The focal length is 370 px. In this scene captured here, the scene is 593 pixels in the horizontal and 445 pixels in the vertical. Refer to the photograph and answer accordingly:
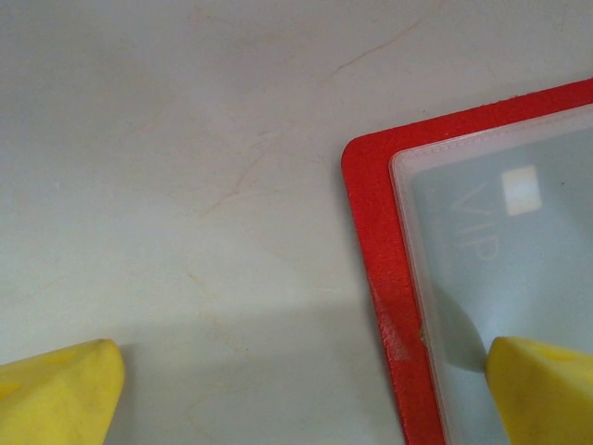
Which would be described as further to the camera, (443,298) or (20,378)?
(443,298)

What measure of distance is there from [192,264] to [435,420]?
3.14 inches

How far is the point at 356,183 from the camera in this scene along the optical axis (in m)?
0.095

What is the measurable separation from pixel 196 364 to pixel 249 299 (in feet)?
0.078

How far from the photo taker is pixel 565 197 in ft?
0.311

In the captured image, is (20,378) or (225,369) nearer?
(20,378)

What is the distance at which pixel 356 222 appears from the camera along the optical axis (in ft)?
0.313

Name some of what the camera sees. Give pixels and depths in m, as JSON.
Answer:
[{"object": "card holder", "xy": [384, 278], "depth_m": 0.096}, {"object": "table", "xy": [185, 138], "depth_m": 0.095}]

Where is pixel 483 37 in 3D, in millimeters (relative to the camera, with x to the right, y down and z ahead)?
(47, -47, 92)

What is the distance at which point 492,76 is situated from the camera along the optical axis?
0.093 metres

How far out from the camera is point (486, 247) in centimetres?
9.7

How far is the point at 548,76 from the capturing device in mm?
93

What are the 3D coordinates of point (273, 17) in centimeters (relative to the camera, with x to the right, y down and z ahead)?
(-0.6, -5.2, 9.2)

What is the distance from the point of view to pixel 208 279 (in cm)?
9.8

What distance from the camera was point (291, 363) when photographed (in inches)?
3.96

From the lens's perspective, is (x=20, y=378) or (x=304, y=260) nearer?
(x=20, y=378)

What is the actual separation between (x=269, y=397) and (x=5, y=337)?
0.075 meters

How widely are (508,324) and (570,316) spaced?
17 millimetres
